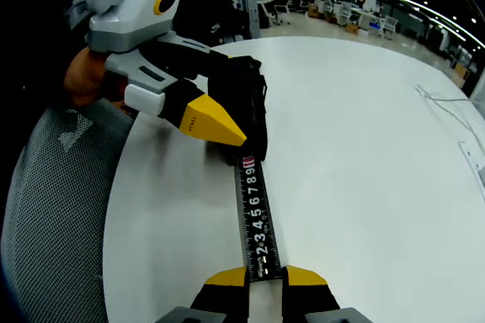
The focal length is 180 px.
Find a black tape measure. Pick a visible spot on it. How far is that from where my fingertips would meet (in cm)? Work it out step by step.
Where the fingertips would meet: at (271, 259), depth: about 12.5 cm
Black tape measure: at (263, 265), depth: about 10.8 cm
Forward = object depth - fingertip depth = 10.8 - 12.5 = -1.7 cm
Right of the fingertips: about -0.6 cm
Down from the fingertips: about -0.5 cm
Distance = sqrt(forward^2 + right^2 + down^2) = sqrt((-1.7)^2 + (-0.6)^2 + (-0.5)^2) = 1.9 cm
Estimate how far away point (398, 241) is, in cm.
12.2
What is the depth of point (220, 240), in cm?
13.7
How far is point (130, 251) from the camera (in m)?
0.132
